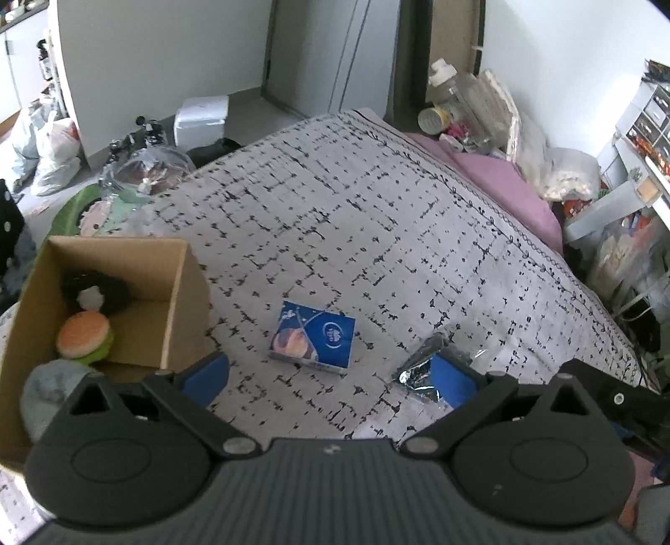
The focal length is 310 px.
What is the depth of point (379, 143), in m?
0.462
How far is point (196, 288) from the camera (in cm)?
22.9
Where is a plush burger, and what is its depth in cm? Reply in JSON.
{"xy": [86, 336], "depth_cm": 20.6}
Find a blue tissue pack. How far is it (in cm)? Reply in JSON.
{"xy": [312, 340], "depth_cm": 26.7}
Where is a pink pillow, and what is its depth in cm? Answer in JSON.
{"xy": [503, 185], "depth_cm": 49.1}
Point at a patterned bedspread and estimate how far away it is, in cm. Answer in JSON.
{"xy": [356, 218], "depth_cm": 37.4}
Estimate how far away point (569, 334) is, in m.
0.334
